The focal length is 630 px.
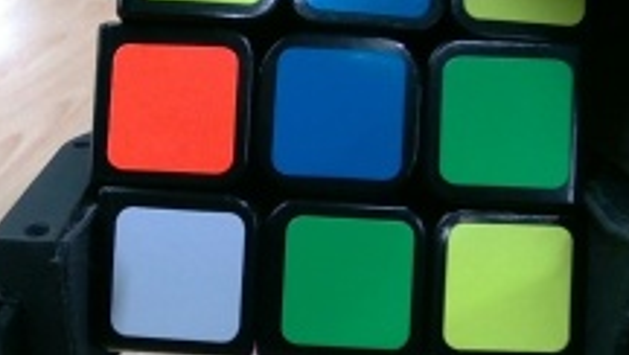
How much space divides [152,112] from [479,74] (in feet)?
0.14

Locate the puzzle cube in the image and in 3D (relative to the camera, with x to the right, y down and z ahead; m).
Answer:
[342,109], at (0.003, -0.009, 0.081)

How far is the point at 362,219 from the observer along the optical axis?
82 mm

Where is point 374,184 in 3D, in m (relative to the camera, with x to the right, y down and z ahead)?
(0.007, 0.001, 0.082)

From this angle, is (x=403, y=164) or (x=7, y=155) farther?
(x=7, y=155)

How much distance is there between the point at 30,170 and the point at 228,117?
0.797 ft

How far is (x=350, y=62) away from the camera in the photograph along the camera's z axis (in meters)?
0.08

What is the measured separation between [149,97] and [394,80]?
0.102 feet

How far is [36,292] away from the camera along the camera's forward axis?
7.2 cm

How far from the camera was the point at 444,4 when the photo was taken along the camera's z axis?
0.08m

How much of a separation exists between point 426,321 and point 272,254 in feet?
0.07

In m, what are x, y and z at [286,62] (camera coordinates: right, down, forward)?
(-0.004, -0.015, 0.080)

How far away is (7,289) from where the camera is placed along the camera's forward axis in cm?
7.2

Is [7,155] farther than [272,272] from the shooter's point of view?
Yes

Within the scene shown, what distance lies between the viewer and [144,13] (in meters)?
0.08

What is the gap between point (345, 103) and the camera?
0.08 metres

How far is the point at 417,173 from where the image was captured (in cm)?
8.3
